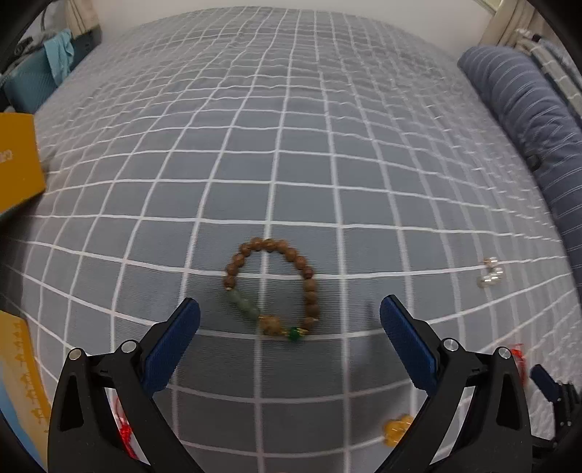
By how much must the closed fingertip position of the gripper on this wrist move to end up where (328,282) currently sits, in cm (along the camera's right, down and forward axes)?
(2.4, -0.8, 0.4)

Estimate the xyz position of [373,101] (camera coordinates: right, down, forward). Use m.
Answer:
(0.121, -0.201, 0.265)

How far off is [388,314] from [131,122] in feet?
1.092

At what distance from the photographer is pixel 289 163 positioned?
0.181m

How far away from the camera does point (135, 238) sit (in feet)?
0.441

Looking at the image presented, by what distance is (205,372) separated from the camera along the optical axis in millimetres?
102

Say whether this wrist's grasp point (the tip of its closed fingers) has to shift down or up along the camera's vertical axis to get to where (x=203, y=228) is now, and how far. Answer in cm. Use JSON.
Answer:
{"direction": "up", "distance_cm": 4.2}

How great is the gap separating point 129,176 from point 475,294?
1.054 feet

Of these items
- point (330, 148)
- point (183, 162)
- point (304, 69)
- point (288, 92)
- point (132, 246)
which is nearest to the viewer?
point (132, 246)

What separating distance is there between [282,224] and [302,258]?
0.092 feet

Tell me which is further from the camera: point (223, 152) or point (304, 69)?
point (304, 69)

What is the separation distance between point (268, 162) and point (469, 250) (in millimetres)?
200

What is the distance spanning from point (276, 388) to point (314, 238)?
97mm

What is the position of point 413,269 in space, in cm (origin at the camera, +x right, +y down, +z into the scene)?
(8.9, 2.2, 14.4)

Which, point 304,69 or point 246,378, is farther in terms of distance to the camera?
point 304,69

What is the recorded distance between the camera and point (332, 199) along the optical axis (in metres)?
0.167

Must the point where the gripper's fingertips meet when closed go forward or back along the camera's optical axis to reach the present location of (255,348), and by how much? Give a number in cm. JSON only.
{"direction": "back", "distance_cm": 1.8}

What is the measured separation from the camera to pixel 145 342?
6.6cm

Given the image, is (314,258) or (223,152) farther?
(223,152)

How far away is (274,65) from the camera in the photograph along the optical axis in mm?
289

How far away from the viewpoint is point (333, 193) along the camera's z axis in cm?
16.9

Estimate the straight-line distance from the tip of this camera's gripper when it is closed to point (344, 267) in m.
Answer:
0.041

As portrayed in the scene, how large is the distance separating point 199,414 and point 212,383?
0.022m

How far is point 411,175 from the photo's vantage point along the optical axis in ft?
0.632

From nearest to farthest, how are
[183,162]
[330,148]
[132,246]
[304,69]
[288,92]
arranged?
[132,246] → [183,162] → [330,148] → [288,92] → [304,69]

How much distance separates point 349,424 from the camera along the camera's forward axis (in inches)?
3.64

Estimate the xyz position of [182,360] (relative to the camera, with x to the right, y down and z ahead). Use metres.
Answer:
(-0.061, 0.069, 0.103)
